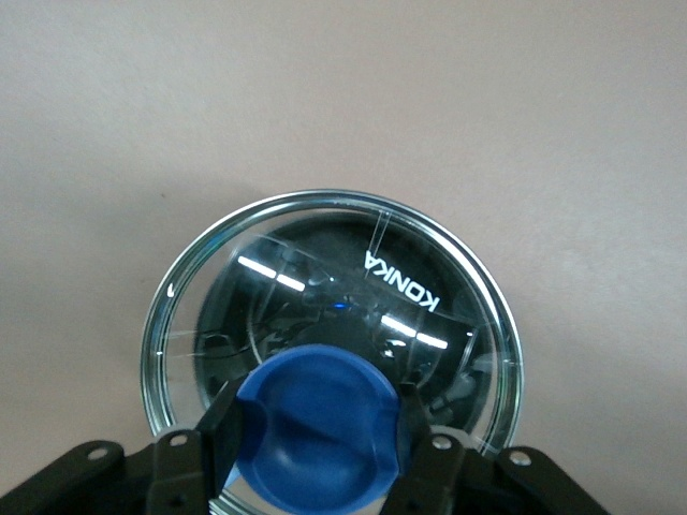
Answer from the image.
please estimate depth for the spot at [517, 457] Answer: Approx. 10.5 centimetres
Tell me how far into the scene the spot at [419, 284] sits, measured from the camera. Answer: Approx. 18.9 centimetres
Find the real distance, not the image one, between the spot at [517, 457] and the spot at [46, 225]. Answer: Approx. 35.6 centimetres
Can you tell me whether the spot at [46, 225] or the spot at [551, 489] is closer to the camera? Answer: The spot at [551, 489]
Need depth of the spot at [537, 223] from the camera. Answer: Approx. 30.8 centimetres
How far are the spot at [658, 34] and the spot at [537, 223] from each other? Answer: Approx. 15.5 centimetres
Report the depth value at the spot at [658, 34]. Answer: Approx. 29.3 centimetres
